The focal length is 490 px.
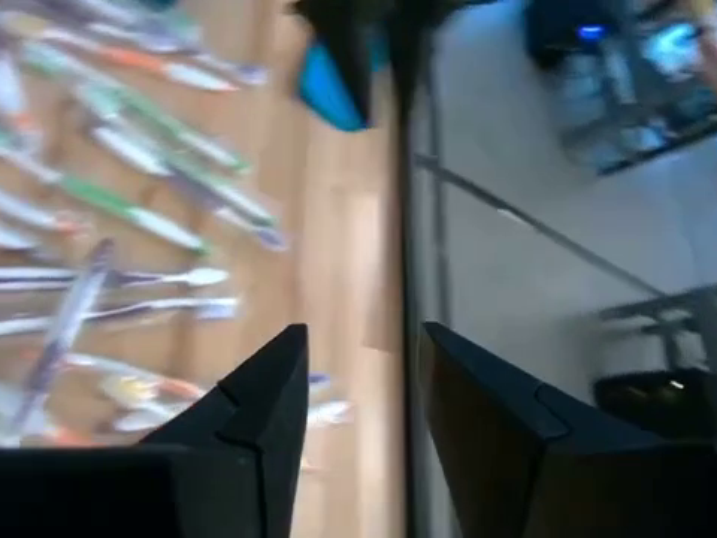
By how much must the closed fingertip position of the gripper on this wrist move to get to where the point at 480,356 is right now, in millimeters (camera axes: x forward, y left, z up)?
(-21, -18, 3)

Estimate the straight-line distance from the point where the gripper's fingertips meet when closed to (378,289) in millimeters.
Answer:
404

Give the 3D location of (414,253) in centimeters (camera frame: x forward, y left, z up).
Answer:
(54.6, -6.1, 1.8)

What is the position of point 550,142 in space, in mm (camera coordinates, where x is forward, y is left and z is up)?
(3153, -1210, 800)

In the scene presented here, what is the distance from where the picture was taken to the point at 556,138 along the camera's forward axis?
10.577ft

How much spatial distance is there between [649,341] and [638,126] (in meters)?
1.434

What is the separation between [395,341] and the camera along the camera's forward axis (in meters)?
0.507

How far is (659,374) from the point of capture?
2.447 meters

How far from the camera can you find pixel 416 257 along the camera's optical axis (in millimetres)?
545

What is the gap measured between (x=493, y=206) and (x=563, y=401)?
8.151 ft

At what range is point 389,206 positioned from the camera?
1.840 ft

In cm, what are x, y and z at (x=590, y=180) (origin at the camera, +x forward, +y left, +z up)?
(341.2, -157.9, 60.7)

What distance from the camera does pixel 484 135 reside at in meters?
2.599

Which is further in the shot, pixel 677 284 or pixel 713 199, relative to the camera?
pixel 713 199

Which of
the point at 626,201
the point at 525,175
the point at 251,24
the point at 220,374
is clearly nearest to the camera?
the point at 220,374

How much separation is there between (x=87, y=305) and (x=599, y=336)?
297.3 cm

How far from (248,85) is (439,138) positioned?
1945 mm

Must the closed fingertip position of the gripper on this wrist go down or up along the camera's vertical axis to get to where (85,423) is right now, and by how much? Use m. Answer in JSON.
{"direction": "down", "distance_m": 0.080}

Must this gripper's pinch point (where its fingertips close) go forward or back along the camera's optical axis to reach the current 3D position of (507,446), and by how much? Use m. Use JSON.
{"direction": "back", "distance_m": 0.041}

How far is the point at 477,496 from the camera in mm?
79

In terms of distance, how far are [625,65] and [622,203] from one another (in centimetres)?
97.1

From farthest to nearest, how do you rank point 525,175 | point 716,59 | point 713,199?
1. point 713,199
2. point 716,59
3. point 525,175

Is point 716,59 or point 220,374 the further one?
point 716,59

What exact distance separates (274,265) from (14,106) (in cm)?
22.5

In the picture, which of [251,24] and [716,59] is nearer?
[251,24]

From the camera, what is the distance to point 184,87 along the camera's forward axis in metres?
0.416

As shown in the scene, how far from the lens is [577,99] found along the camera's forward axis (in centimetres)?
356.7
